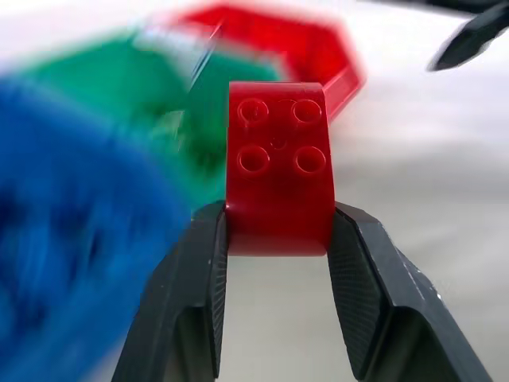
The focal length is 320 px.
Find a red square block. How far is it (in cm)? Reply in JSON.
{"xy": [280, 186], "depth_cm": 9.2}
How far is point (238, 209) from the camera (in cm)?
9.1
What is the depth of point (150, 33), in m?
0.259
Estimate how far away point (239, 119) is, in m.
0.101
